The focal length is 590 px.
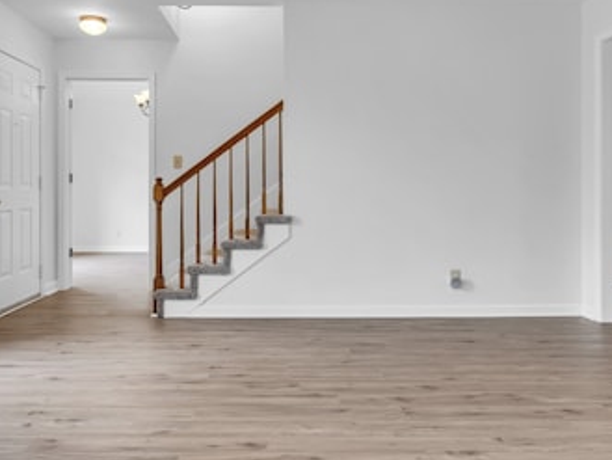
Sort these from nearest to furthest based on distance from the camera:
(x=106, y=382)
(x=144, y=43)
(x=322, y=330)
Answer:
(x=106, y=382) < (x=322, y=330) < (x=144, y=43)

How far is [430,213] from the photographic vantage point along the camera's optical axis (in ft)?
15.8

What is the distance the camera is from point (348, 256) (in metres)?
4.80

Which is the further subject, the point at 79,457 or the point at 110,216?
the point at 110,216

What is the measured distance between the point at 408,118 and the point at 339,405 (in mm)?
2683

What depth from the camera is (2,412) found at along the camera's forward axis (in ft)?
8.75

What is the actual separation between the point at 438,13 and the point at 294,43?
1.17 meters

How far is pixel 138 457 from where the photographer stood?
2.23 m

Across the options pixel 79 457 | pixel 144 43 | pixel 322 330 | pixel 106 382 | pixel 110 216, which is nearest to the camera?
pixel 79 457

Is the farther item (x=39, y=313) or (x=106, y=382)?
(x=39, y=313)

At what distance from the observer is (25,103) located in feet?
16.9

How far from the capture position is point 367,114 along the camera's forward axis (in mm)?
4746

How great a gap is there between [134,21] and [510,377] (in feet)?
13.8

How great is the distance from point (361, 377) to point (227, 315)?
177 cm

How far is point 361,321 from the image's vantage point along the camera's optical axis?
4.68 metres

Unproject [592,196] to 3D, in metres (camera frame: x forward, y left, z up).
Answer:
(4.76, -2.24, 0.27)

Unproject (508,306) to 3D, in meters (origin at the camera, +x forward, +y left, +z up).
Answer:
(4.88, -1.62, -0.61)

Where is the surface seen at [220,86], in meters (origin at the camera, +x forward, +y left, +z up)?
(5.82, 0.85, 1.42)

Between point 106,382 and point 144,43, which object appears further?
point 144,43

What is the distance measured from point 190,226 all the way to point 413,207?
7.41 ft

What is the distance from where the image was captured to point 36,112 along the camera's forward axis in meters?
5.40

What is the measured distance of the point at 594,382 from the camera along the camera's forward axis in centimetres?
320

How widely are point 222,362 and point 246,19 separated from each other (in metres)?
3.68
